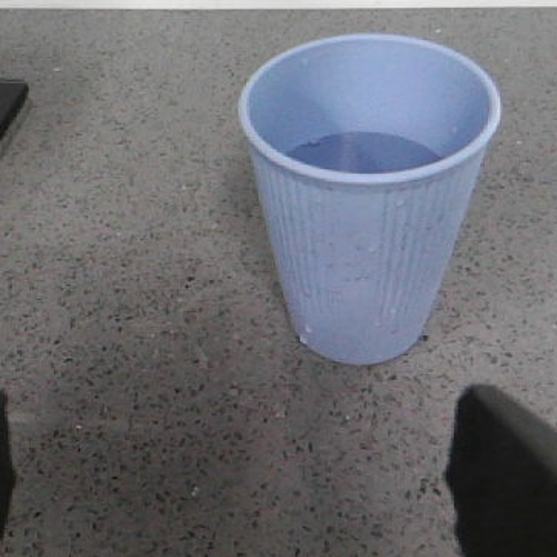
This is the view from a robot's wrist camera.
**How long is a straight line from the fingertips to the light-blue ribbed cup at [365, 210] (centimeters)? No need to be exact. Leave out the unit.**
12

